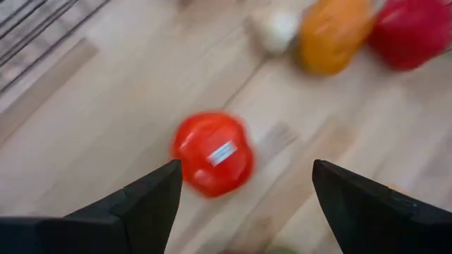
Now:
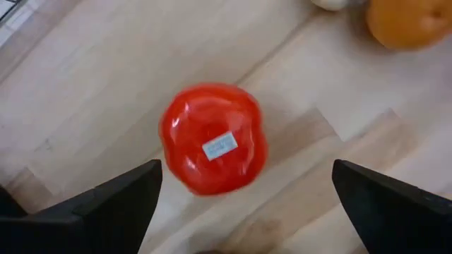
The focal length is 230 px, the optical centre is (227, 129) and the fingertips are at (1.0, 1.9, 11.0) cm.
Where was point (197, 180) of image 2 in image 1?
[206, 183]
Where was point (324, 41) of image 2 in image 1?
[275, 77]
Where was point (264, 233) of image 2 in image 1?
[261, 229]
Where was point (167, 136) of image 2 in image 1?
[179, 153]
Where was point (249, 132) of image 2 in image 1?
[240, 142]
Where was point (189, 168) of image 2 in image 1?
[200, 174]
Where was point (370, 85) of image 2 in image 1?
[313, 101]
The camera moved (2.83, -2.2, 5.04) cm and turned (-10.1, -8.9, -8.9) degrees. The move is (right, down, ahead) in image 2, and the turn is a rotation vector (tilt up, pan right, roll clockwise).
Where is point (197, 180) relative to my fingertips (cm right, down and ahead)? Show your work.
In image 1: (206, 183)
Lens distortion: small
With the camera's turn undone = (206, 183) rotated by (10.1, 8.9, 8.9) degrees = (237, 140)
Shift in x = 237 − 197 = 40 px
Pixels from centre = 237 − 227 = 10 px
Depth = (focal length × move right − pixels from centre × move ahead) / shift = (230 × 2.83 − 10 × 5.04) / 40 = (650.9 − 50.4) / 40 = 600.5 / 40 = 15.0 cm
Right of the camera = (x − centre x) × depth / focal length = (197 − 227) × 15.0 / 230 = -2.0 cm
Down from the camera = (y − centre y) × depth / focal length = (180 − 129) × 15.0 / 230 = 3.3 cm
Offset = (right, down, depth) − fingertips = (-2.0, 3.3, 15.0) − (1.0, 1.9, 11.0) = (-3.0, 1.4, 4.0) cm
Would the fingertips close on that exact spot? no
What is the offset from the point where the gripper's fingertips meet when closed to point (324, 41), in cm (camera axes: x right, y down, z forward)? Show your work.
In image 1: (275, 77)
Lens distortion: small
With the camera's turn undone = (275, 77) rotated by (10.1, 8.9, 8.9) degrees = (330, 40)
Shift in x = 330 − 324 = 6 px, too small to triangulate
Depth ≈ 18.7 cm
Right of the camera = (x − centre x) × depth / focal length = (324 − 227) × 18.7 / 230 = 7.9 cm
Down from the camera = (y − centre y) × depth / focal length = (41 − 129) × 18.7 / 230 = -7.2 cm
Offset = (right, down, depth) − fingertips = (7.9, -7.2, 18.7) − (1.0, 1.9, 11.0) = (6.9, -9.1, 7.7) cm
Would the fingertips close on that exact spot? no
